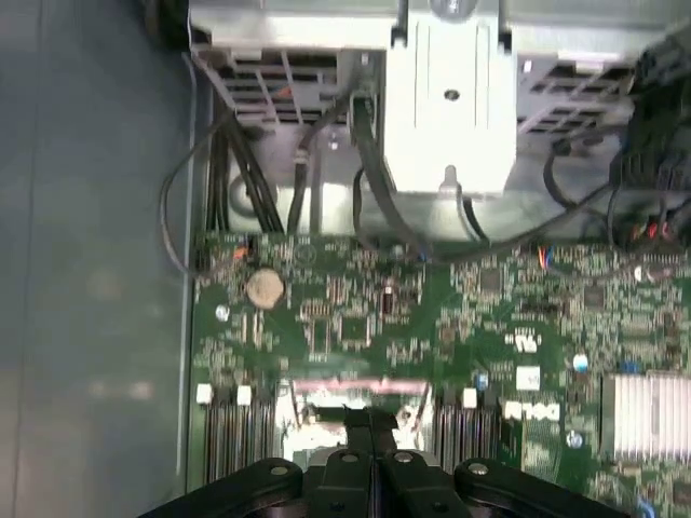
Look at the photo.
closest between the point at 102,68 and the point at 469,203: The point at 102,68.
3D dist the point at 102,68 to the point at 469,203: 19 cm.
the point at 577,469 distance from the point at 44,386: 26 cm.
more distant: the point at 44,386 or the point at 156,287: The point at 156,287.
